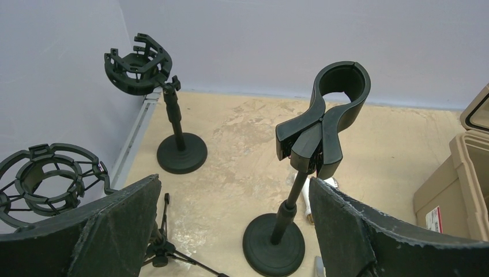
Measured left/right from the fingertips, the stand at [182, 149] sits 13.5 cm left.
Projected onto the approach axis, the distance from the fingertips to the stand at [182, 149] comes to 26.5 cm.
